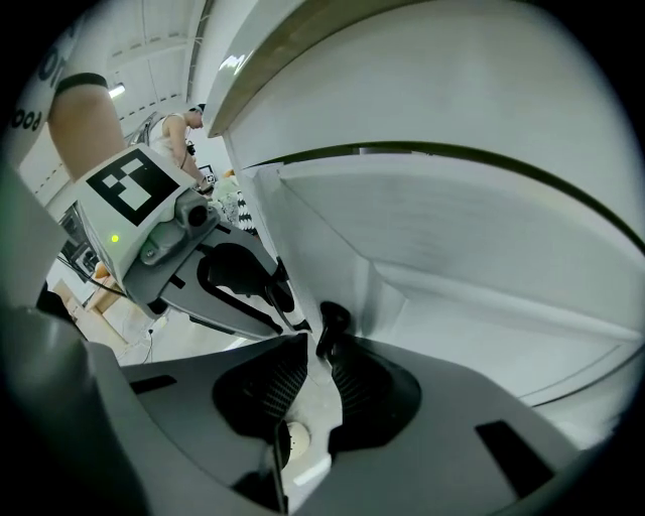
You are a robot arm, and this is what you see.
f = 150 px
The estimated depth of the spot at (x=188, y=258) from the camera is 9.9 centimetres.
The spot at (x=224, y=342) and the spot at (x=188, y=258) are 82.6 centimetres apart.
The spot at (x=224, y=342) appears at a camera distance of 67.1 centimetres.
